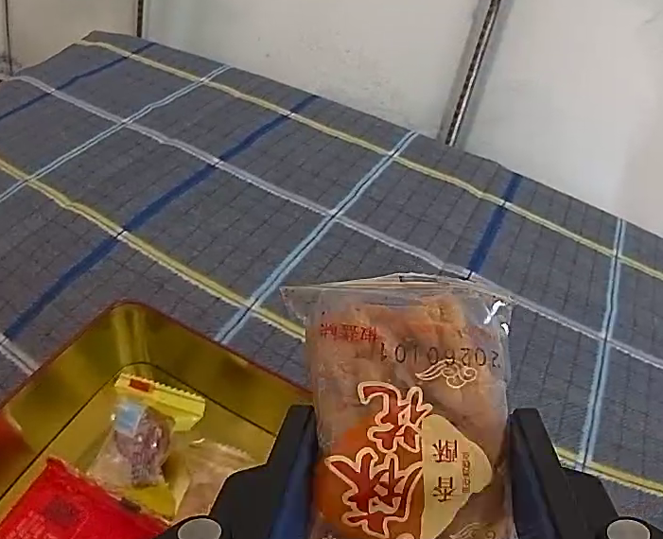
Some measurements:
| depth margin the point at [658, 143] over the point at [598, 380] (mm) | 230 |
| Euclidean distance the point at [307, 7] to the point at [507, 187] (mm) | 366 |
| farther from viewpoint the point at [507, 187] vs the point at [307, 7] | point at [307, 7] |
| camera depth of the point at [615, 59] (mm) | 540 |
